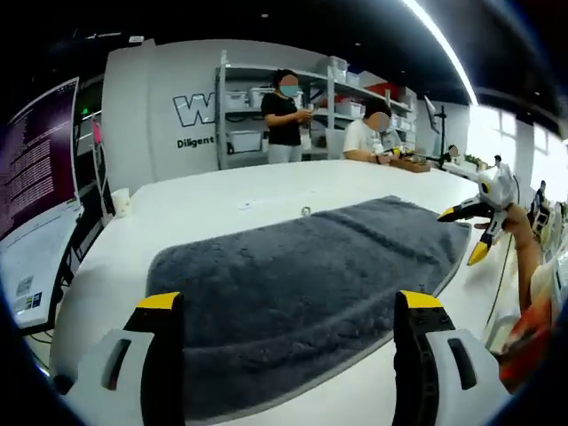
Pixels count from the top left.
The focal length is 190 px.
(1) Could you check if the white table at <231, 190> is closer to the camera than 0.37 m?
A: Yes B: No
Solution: B: No
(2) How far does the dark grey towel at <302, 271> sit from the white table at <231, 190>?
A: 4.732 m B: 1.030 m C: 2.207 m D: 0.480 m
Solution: D: 0.480 m
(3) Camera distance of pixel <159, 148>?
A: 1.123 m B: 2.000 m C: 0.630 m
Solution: B: 2.000 m
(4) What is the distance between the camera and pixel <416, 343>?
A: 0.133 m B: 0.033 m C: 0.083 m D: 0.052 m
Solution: D: 0.052 m
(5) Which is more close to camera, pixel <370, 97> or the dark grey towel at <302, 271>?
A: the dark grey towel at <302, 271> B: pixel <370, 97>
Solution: A: the dark grey towel at <302, 271>
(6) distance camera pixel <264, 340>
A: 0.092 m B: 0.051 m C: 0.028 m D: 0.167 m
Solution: D: 0.167 m
